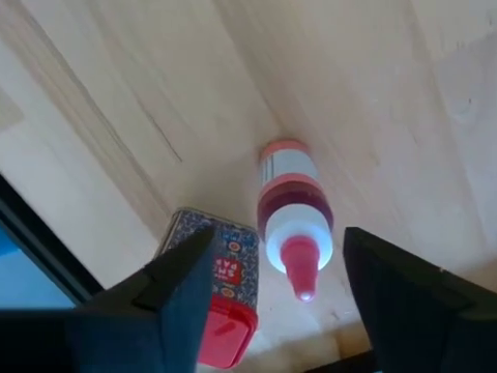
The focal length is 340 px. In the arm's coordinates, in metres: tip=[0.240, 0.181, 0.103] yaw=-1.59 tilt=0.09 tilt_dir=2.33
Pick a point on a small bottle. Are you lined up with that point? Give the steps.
Small bottle: pixel (296, 218)
Where the gripper would land: (282, 179)
Offset right in the picture ~ 0.006 m
Offset up in the picture ~ -0.007 m
Picture right, in the arm's axes = (cos(yaw), sin(yaw)) = (cos(-1.59), sin(-1.59)) = (-0.019, -1.000)
Picture up, in the arm's axes = (-sin(yaw), cos(yaw)) = (1.000, -0.019)
Move = offset right * picture right + offset up * picture up = 0.006 * (-0.019, -1.000) + (-0.007) * (1.000, -0.019) = (-0.007, -0.006) m
New position = tip + move = (0.240, 0.181) + (-0.007, -0.006) = (0.233, 0.175) m
Length of the move = sqrt((-0.007)**2 + (-0.006)**2) = 0.009 m
Lined up (within 0.02 m)? 0.009 < 0.02, so yes
